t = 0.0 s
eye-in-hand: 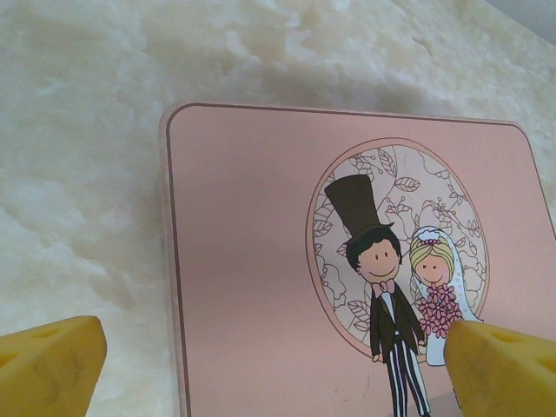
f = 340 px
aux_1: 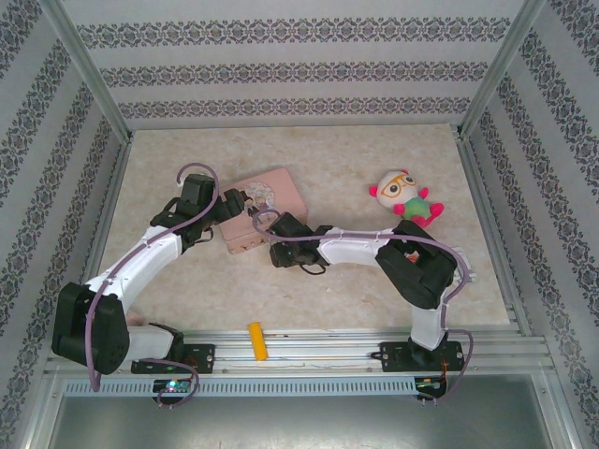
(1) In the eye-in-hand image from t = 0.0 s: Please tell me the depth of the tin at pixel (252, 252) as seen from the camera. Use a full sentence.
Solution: The range from the camera to the tin at pixel (252, 252) is 0.148 meters.
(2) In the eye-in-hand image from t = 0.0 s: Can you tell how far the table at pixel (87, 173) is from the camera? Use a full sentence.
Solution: The camera is separated from the table at pixel (87, 173) by 0.211 meters.
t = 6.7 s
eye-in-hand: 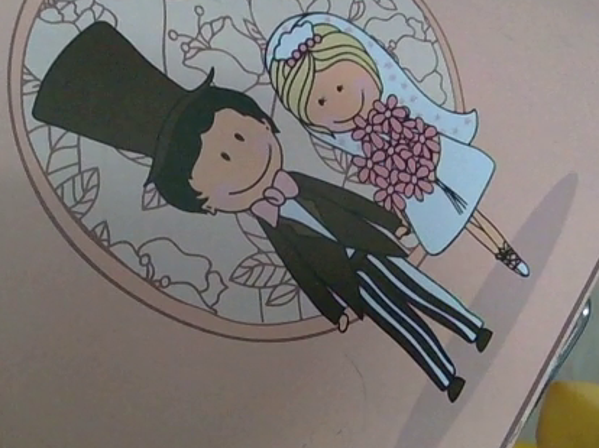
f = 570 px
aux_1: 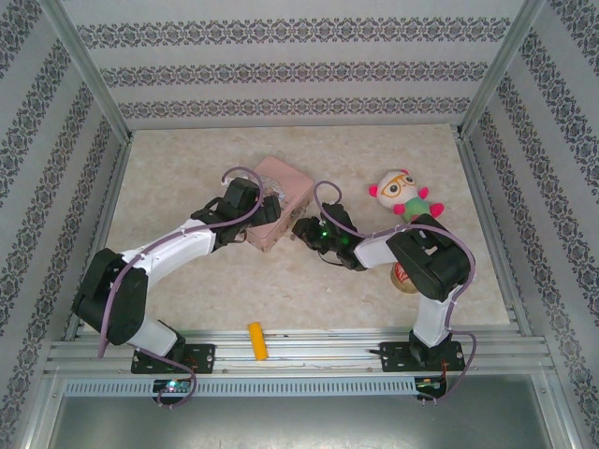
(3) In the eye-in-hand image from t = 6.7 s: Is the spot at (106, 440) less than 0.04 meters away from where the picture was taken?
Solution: No
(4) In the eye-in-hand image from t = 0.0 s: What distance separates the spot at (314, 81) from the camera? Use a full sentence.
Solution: The spot at (314, 81) has a depth from the camera of 0.288 meters.
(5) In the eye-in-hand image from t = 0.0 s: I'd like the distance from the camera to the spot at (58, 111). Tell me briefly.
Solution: The spot at (58, 111) sits 0.213 meters from the camera.
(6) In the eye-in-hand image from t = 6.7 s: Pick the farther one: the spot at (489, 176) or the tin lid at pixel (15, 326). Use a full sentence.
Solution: Of the two, the spot at (489, 176) and the tin lid at pixel (15, 326), the farther is the spot at (489, 176).
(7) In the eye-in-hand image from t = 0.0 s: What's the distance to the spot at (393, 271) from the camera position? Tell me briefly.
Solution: The spot at (393, 271) sits 0.172 meters from the camera.
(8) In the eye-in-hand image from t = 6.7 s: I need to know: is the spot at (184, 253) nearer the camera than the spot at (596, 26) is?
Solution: Yes
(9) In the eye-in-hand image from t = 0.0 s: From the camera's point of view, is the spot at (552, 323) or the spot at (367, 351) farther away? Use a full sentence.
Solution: When the spot at (367, 351) and the spot at (552, 323) are compared by camera distance, the farther is the spot at (552, 323).
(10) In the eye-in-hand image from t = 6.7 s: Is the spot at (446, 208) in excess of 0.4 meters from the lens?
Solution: No
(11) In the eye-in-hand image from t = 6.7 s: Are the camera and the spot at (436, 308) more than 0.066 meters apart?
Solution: Yes
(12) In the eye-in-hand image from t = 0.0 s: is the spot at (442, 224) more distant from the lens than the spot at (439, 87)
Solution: No
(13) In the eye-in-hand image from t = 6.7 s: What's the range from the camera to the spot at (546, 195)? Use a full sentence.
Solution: Relative to the camera, the spot at (546, 195) sits at a depth of 0.165 meters.
